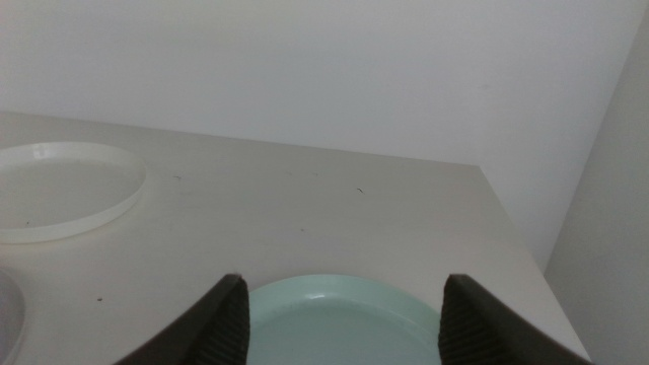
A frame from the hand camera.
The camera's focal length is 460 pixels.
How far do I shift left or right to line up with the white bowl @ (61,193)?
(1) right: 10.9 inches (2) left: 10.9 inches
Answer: (2)
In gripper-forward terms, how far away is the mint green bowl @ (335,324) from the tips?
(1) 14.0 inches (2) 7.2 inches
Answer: (2)
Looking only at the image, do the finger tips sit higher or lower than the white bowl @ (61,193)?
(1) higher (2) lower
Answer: (2)
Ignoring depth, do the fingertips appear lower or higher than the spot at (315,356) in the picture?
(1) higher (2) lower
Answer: (1)
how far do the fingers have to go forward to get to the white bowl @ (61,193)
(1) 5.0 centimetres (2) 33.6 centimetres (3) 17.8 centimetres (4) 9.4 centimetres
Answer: (2)
